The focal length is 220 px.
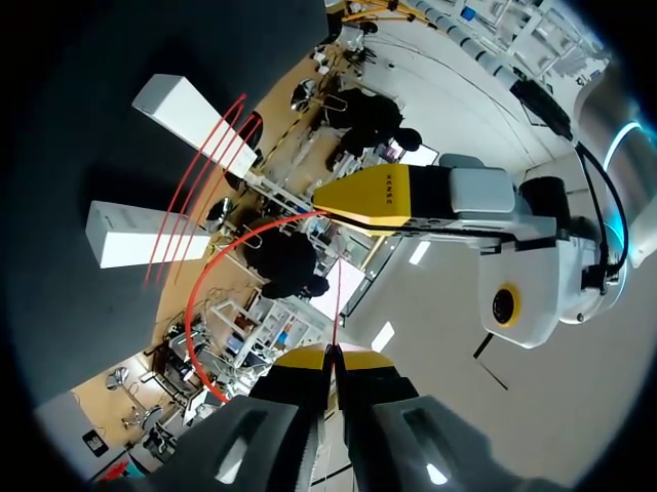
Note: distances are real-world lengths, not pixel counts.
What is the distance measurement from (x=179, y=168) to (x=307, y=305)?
4.907 metres

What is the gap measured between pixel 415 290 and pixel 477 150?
2618mm

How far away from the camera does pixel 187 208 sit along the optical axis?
17.08 inches

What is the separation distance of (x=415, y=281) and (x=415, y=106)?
120.17 inches

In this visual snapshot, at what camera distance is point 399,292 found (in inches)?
168.33

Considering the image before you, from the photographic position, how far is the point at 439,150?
3.074m

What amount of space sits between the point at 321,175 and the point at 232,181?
3380 mm

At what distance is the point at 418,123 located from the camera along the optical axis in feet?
9.061

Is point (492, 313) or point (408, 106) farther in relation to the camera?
point (408, 106)

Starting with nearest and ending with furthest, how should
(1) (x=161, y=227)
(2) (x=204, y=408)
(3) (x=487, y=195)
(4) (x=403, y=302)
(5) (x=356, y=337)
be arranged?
(3) (x=487, y=195), (1) (x=161, y=227), (2) (x=204, y=408), (4) (x=403, y=302), (5) (x=356, y=337)

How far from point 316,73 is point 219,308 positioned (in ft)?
10.694

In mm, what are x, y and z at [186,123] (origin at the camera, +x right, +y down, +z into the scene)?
(-203, -175, 206)

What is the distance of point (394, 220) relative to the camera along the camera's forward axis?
98mm

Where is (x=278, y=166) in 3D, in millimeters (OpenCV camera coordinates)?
(-632, -964, 2288)

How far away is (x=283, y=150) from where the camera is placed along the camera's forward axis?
2139mm

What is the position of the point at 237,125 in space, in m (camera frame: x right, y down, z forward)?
(-0.230, -0.299, 0.416)

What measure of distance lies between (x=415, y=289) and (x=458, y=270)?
3.743 ft

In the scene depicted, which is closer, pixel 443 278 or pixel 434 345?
pixel 434 345

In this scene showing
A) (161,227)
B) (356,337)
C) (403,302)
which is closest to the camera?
(161,227)

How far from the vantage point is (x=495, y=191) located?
0.073m

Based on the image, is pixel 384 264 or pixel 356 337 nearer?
pixel 356 337

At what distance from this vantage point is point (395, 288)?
461.8 centimetres

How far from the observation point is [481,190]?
75 mm
